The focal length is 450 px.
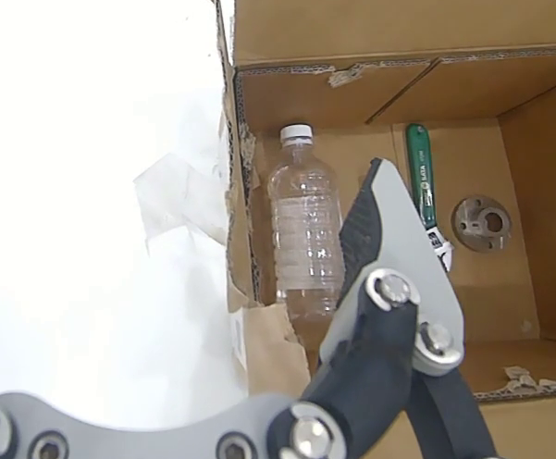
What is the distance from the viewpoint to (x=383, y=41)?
333 millimetres

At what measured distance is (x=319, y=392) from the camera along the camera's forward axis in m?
0.081

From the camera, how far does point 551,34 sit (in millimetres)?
359

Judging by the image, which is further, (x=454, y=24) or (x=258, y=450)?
(x=454, y=24)

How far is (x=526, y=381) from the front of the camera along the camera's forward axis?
1.153 feet

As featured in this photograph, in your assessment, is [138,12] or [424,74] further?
[138,12]

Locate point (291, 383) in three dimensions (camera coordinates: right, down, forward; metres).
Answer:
(0.004, 0.060, 0.196)

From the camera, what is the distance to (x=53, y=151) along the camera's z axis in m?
0.440

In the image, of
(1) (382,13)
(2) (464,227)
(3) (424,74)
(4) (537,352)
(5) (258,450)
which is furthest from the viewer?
(2) (464,227)

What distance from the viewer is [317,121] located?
0.457m

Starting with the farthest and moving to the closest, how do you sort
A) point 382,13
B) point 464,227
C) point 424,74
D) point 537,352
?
1. point 464,227
2. point 537,352
3. point 424,74
4. point 382,13

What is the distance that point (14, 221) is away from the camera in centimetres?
42.7

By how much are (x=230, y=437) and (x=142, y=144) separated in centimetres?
43.0

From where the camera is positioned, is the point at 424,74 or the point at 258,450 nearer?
the point at 258,450

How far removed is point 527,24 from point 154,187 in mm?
342

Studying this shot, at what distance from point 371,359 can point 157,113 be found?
1.411 ft

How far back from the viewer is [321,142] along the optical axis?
0.492 metres

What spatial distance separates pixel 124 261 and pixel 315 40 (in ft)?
0.925

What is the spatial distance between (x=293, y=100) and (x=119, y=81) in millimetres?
206

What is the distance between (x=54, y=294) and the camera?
1.414ft

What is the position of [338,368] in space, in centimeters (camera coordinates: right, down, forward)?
(0.9, 2.3, 8.5)

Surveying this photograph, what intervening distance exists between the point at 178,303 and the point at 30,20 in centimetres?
37.0

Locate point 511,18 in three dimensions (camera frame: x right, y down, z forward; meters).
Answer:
(0.166, -0.149, 0.340)
